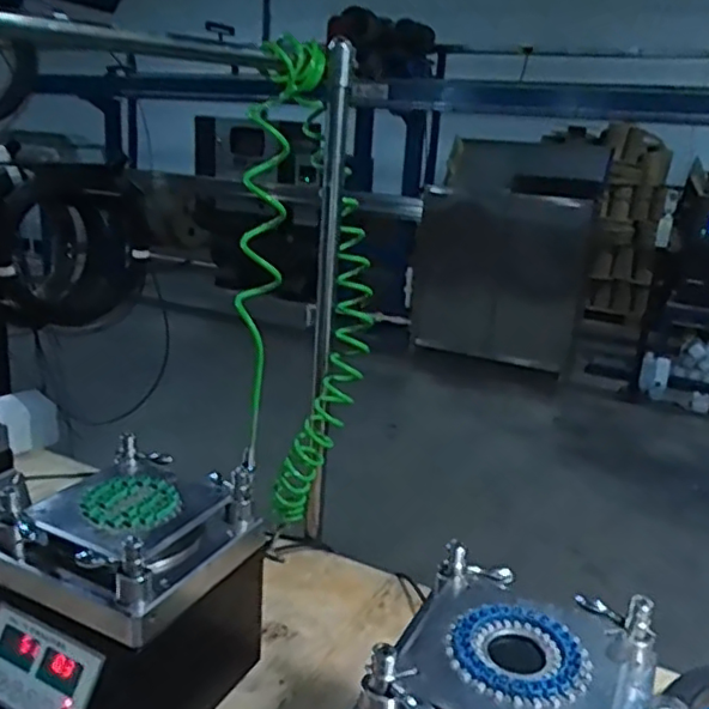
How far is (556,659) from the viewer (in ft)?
1.95

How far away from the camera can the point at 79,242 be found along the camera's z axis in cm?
163.3

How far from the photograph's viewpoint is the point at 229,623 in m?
1.02

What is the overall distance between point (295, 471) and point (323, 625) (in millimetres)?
248

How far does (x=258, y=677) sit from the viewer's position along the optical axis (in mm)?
913

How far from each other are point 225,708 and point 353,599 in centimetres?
26.8

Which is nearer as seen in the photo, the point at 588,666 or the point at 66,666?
the point at 588,666

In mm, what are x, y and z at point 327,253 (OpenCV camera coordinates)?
(-40, -150, 1050)

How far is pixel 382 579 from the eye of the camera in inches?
44.42

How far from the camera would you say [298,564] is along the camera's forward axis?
1171mm

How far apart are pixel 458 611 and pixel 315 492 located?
0.59 metres

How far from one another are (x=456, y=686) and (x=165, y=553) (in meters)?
0.35

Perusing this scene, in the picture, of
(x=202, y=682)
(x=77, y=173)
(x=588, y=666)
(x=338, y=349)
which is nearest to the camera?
(x=588, y=666)

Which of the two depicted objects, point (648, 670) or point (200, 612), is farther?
point (200, 612)

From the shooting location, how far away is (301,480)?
1.16 m

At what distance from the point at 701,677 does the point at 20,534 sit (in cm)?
81.6

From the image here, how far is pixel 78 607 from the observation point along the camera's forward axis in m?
0.72

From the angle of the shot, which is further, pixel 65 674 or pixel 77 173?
pixel 77 173

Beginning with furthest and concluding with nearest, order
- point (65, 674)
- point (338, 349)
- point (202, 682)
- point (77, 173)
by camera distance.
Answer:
1. point (77, 173)
2. point (338, 349)
3. point (202, 682)
4. point (65, 674)

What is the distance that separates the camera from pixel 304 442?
114.4 centimetres

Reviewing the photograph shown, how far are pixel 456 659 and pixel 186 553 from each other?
33.7cm

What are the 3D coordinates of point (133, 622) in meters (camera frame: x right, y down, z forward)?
(-0.212, 0.257, 0.679)

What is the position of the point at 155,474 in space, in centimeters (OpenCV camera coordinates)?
(-24.3, 14.7, 86.1)
